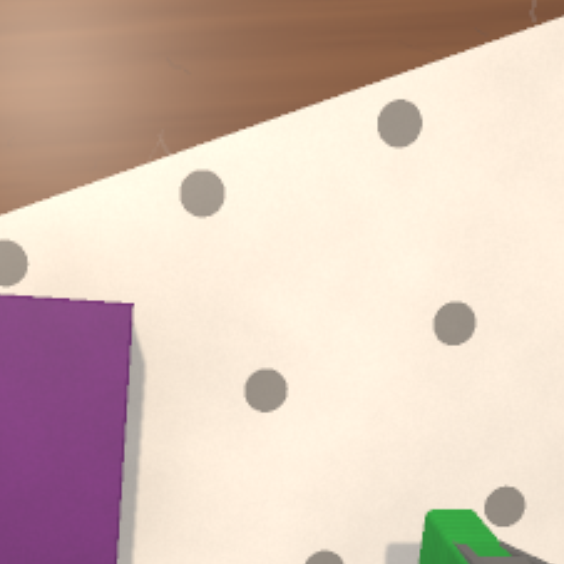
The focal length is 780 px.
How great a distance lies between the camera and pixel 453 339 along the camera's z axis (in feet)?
0.603

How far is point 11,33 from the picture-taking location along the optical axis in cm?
16.6

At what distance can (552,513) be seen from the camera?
188 mm

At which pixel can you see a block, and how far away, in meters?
(45, 475), 0.130 meters

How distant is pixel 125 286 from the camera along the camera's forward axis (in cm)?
16.8

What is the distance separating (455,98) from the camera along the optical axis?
185 millimetres

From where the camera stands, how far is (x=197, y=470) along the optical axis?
17.0 cm

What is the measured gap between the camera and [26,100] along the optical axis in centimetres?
16.6
